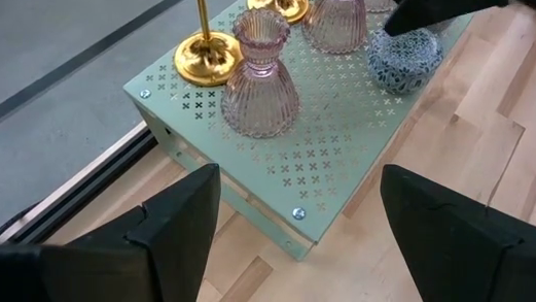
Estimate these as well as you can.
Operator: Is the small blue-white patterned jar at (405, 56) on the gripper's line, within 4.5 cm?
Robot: Nope
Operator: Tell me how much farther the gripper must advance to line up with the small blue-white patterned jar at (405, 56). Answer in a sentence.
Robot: Depth-wise, along the approach, the small blue-white patterned jar at (405, 56) lies in front of the fingers by 18.9 cm.
